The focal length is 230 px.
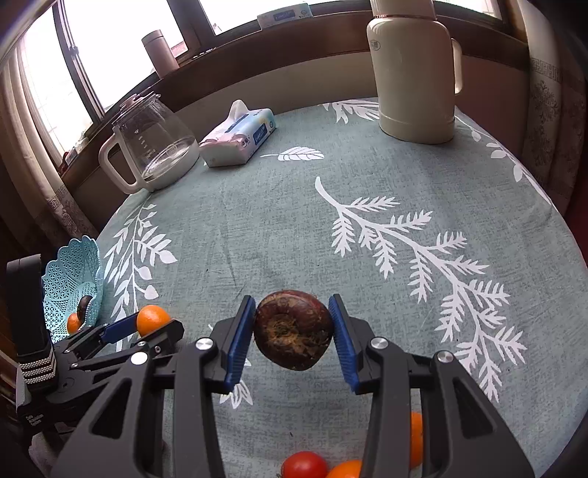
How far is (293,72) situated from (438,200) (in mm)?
463

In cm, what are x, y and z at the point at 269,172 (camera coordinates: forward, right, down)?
(28.9, -2.9, -9.3)

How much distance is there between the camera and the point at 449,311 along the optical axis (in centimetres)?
12.6

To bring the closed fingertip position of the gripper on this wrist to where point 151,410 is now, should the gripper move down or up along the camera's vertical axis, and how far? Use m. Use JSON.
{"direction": "down", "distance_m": 0.019}

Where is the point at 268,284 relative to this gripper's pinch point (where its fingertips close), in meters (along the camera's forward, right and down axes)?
(0.059, -0.021, -0.002)

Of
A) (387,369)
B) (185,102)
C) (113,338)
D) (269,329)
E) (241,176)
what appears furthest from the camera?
(185,102)

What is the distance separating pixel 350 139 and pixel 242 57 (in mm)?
376

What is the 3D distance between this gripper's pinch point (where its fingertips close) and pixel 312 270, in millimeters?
58

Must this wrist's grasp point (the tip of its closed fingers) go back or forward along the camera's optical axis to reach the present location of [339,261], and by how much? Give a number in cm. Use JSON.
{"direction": "forward", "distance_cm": 5.2}

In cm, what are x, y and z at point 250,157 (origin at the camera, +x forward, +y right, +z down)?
(35.0, -6.8, -14.0)

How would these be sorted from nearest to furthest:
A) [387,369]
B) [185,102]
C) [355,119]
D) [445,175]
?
[387,369] < [445,175] < [355,119] < [185,102]

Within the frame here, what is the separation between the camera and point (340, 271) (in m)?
0.176

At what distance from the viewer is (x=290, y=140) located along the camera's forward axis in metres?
0.347

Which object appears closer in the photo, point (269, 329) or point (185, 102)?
point (269, 329)

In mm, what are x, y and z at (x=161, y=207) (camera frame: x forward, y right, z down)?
(338, -224, -61)

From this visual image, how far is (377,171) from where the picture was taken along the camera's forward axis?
0.233 meters

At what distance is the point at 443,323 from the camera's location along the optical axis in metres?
0.123

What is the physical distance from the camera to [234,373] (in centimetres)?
7.1

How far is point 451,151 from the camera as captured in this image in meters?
0.227

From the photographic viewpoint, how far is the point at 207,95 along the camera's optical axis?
476 millimetres

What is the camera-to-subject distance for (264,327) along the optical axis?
0.347 ft

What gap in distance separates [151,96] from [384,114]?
418 mm

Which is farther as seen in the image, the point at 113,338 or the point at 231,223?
the point at 231,223

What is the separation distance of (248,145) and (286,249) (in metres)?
0.216

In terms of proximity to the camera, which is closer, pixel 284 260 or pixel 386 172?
pixel 284 260

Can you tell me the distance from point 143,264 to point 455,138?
1.575 feet

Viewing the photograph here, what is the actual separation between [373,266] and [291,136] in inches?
11.07
